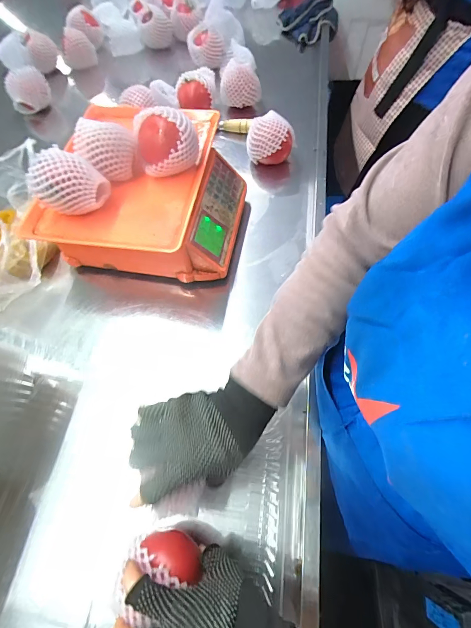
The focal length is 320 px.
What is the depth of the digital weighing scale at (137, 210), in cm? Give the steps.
Edges: (24, 215), (243, 213)
True size ~ 36.3 cm
Size in the image = sqrt((243 - 24)**2 + (215 - 213)**2) = 219 px
Distance from the camera = focal length * true size / size in the image = 320 * 36.3 / 219 = 53.0 cm
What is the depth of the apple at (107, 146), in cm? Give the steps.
Edges: (110, 122), (110, 182)
True size ~ 8.7 cm
Size in the image = 182 - 122 = 60 px
Distance from the camera = focal length * true size / size in the image = 320 * 8.7 / 60 = 46.4 cm
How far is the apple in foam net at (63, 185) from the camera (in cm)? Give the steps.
Edges: (29, 162), (104, 204)
True size ~ 11.6 cm
Size in the image = sqrt((104 - 29)**2 + (204 - 162)**2) = 86 px
Distance from the camera = focal length * true size / size in the image = 320 * 11.6 / 86 = 43.2 cm
